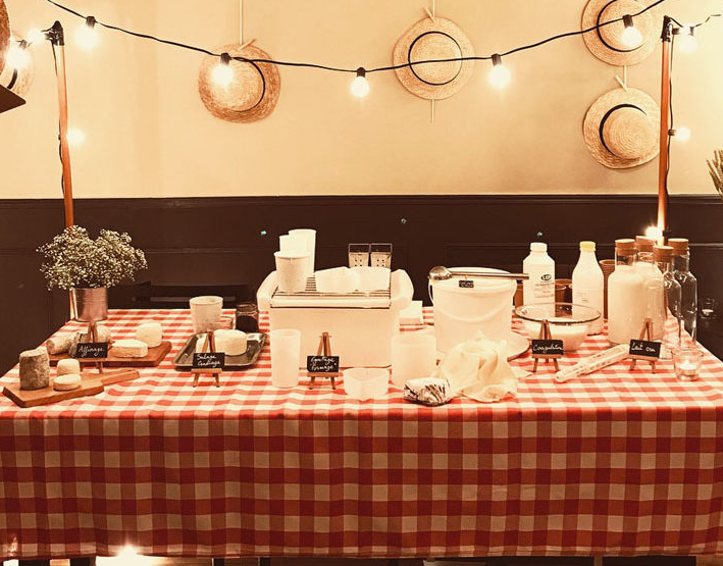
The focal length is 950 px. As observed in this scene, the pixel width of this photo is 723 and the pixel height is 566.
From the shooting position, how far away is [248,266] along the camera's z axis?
165 inches

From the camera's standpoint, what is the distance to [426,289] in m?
4.21

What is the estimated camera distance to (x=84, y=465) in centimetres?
194

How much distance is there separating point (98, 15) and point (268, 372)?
8.01 feet

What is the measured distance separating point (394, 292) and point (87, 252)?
2.56 feet

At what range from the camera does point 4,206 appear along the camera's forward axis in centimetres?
417

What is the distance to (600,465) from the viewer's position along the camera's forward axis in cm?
192

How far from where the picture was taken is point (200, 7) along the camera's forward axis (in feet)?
13.3

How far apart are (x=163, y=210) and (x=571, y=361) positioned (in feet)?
7.87

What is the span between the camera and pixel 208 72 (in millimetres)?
4056

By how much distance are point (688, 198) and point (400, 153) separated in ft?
4.16

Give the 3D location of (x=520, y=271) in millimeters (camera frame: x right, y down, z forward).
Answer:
(561, -40, 3349)

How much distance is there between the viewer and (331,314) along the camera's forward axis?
2.20 metres

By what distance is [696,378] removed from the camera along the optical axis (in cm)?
210

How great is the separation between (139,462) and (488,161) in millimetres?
2585

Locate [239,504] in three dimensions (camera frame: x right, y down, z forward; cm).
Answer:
(-25, 45, 195)

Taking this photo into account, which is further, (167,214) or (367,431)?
(167,214)

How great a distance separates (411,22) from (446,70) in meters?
0.26

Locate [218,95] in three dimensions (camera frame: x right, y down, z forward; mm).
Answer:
(-606, -797, 4053)

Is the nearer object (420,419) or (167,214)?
(420,419)

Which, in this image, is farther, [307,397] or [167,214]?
[167,214]
